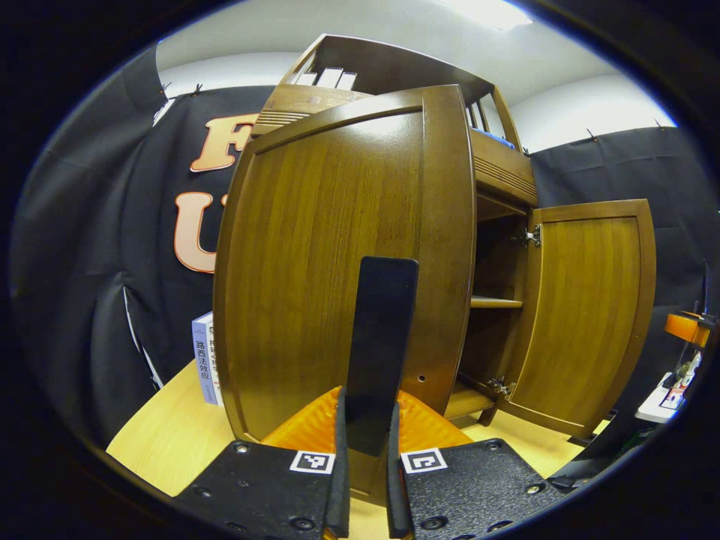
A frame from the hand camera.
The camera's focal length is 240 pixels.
The camera is separated from the spot at pixel (160, 304) by 679 mm.
Relative to the camera, the spot at pixel (183, 277) sits at a depth of 702 mm.
The spot at pixel (457, 358) appears at a camera distance of 125 mm.
Given the spot at pixel (274, 205) and the spot at pixel (500, 146), the farther one from the lens is the spot at pixel (500, 146).
Measured in 3D, the distance from the spot at pixel (320, 350) to the spot at pixel (500, 146) is 519 mm.
